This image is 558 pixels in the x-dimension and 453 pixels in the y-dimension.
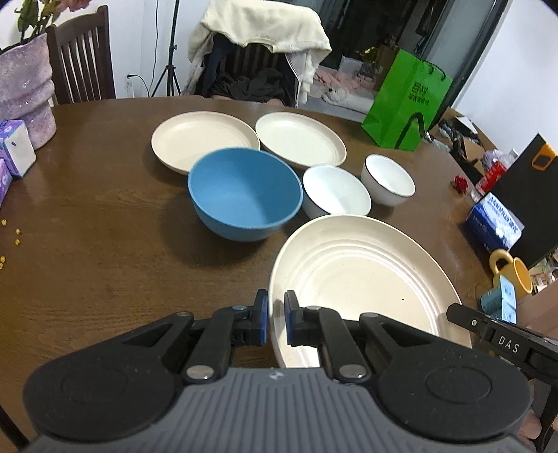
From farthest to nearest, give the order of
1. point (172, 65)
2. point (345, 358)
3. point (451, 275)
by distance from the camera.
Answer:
point (172, 65)
point (451, 275)
point (345, 358)

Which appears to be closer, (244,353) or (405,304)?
(405,304)

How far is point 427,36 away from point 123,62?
3.584 meters

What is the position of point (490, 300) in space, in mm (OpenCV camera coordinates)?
(433, 137, 387)

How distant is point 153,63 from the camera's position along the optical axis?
1.260 m

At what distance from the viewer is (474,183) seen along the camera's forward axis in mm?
1153

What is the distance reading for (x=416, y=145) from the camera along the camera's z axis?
696 millimetres

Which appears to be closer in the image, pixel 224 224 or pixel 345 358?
pixel 345 358

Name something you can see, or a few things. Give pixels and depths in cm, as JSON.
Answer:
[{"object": "deep blue bowl", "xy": [244, 198], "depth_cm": 38.9}, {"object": "large cream plate", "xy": [363, 278], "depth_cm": 20.7}]

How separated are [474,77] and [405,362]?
310.4 centimetres

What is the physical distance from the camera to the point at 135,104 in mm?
505

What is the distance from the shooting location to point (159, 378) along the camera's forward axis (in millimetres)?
53

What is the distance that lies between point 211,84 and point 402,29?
3.595 meters

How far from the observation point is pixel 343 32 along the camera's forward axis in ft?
9.214

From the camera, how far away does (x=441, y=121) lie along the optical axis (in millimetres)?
2206

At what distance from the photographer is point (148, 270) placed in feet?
0.976

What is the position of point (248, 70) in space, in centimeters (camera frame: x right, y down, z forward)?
(-14.9, -83.1, 114.6)

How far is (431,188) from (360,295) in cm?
56.3
